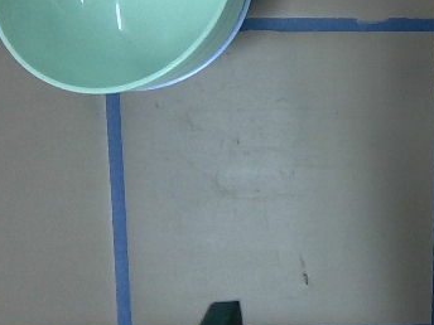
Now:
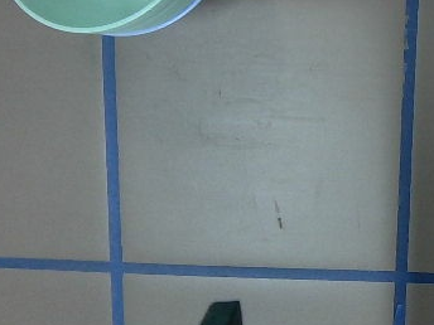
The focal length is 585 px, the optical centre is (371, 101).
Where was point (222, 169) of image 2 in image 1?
[242, 224]
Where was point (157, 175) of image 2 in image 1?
[170, 234]
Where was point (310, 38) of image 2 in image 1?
[336, 79]
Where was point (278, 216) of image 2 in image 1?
[303, 271]
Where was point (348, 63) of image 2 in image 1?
[377, 105]
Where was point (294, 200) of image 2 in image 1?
[321, 254]
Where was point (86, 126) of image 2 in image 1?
[90, 183]
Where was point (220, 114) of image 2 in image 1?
[238, 164]
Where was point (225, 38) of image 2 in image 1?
[242, 82]
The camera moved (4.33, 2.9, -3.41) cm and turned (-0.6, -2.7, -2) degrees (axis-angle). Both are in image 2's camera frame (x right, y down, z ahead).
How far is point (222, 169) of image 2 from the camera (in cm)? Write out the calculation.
In image 1: (242, 224)
Lens distortion: small
With the camera's turn undone = (242, 224) rotated by (0.6, 2.7, 2) degrees = (267, 212)
Shift in x = 267 − 222 = 45 px
Pixels from centre = 267 − 371 = -104 px
Depth = (focal length × move right − pixels from centre × move ahead) ÷ shift = (585 × 4.33 − (-104) × (-3.41)) ÷ 45 = (2533.05 − 354.64) ÷ 45 = 2178.41 ÷ 45 = 48.4 cm
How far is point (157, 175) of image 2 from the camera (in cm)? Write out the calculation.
In image 1: (170, 234)
Lens distortion: small
With the camera's turn undone = (170, 234) rotated by (0.6, 2.7, 2) degrees = (196, 219)
Shift in y = 219 − 175 = 44 px
Pixels from centre = 219 − 101 = 118 px
Depth = (focal length × move down − pixels from centre × move ahead) ÷ shift = (585 × 2.9 − 118 × (-3.41)) ÷ 44 = (1696.5 − (-402.38)) ÷ 44 = 2098.88 ÷ 44 = 47.7 cm
